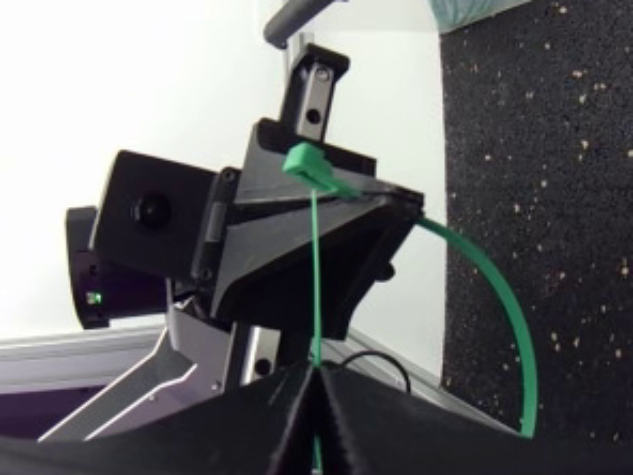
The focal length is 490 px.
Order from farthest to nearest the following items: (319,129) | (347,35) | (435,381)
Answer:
(347,35) → (435,381) → (319,129)

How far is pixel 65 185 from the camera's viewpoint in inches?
26.44

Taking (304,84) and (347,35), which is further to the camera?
(347,35)

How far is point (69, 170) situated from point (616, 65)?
0.71 m

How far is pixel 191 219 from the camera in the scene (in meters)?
0.19

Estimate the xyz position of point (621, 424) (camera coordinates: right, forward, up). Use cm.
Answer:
(21.2, 27.2, -13.0)

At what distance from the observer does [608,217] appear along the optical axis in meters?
0.28

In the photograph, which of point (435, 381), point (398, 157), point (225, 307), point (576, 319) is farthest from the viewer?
point (398, 157)

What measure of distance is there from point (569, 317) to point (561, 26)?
0.21 m

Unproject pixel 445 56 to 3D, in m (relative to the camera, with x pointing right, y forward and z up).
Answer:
(0.122, 0.428, 0.172)

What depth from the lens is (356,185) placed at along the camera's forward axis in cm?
11.2

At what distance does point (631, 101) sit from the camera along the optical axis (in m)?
0.25

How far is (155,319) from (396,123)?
49.0cm

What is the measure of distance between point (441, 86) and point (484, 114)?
67 millimetres

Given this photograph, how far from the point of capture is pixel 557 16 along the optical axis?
0.30 metres

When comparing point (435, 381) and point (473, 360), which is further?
point (435, 381)

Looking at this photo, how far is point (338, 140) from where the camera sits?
2.269 ft

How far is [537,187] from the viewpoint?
343mm

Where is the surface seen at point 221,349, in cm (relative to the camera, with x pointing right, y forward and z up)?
(-5.2, 25.7, -6.1)

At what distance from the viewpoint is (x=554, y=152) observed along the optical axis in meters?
0.32

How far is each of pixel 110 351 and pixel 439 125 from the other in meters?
0.57

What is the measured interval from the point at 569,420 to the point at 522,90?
259 mm

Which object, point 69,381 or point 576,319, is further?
point 69,381
